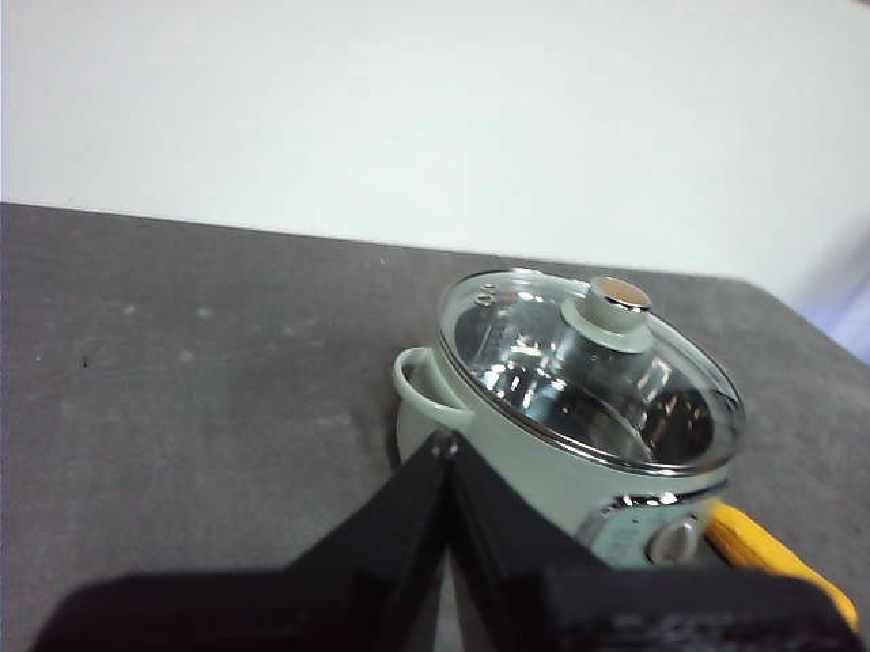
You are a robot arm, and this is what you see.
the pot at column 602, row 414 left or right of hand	right
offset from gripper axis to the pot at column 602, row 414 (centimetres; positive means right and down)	14, 20
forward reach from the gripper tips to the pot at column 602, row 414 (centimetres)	38
